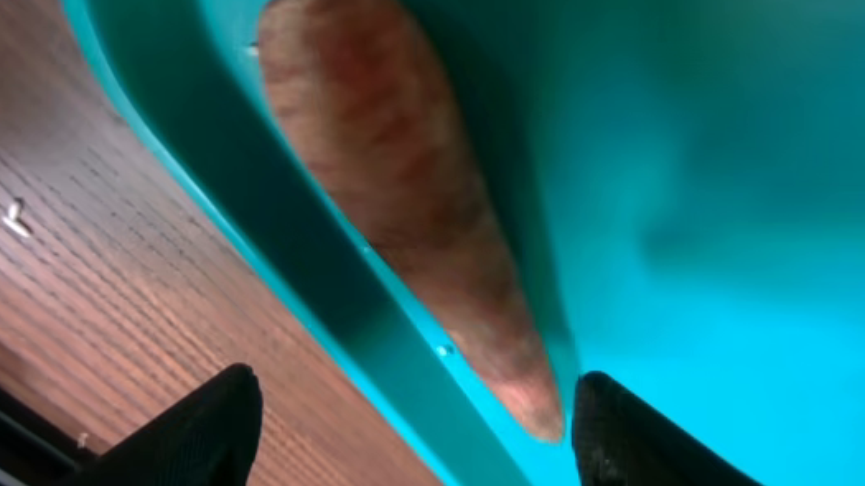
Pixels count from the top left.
Is the teal tray at (x=692, y=48) less or more of a hazard to an arm working on the left side of the view than to one on the right?
Less
Is the teal tray at (x=692, y=48) closest to the right or left edge of the photo?
Right
